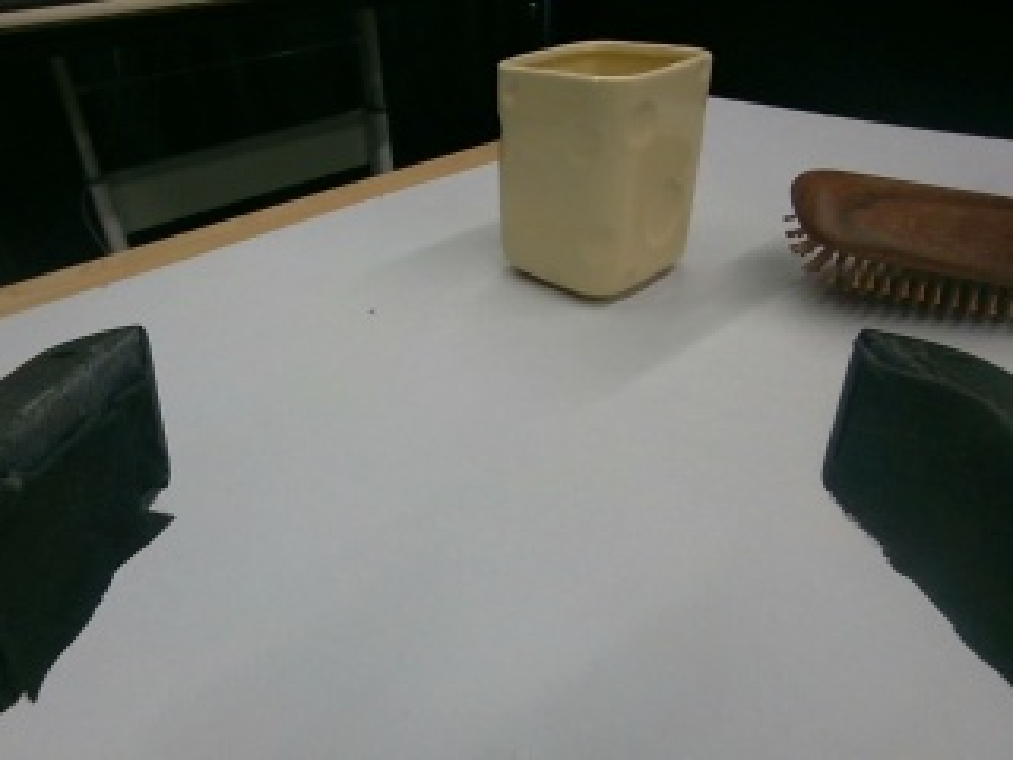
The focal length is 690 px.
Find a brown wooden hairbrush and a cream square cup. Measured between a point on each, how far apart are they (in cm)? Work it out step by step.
Brown wooden hairbrush: pixel (970, 254), depth ≈ 30.1 cm
Cream square cup: pixel (603, 102), depth ≈ 29.5 cm
Offset across the image ≈ 17.6 cm
Depth offset = 30.1 - 29.5 = 0.6 cm
Total distance = √(offset across the image² + depth offset²) = √(17.6² + 0.6²) = 17.6 cm
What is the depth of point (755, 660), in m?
0.186
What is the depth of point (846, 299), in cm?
34.6
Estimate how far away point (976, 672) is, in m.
0.180
